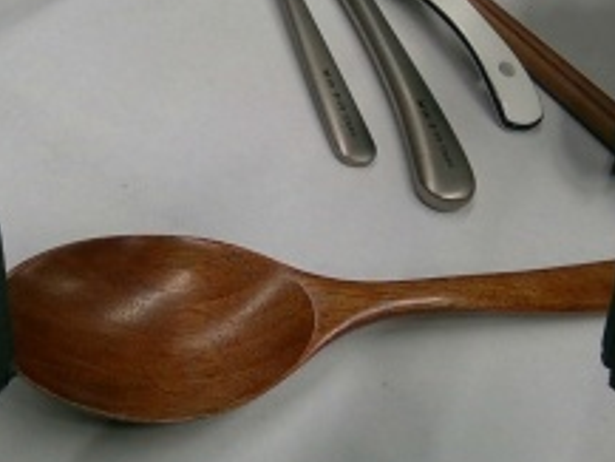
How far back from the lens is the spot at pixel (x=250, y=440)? Around 128 millimeters.
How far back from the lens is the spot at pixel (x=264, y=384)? Around 124 millimeters.
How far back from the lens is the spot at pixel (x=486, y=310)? Around 153 millimeters.
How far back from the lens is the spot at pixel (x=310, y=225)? Around 166 millimeters.
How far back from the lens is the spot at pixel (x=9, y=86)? Around 169 millimeters.
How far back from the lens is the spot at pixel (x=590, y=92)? Around 225 millimeters.
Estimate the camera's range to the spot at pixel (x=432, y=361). Around 150 millimeters.
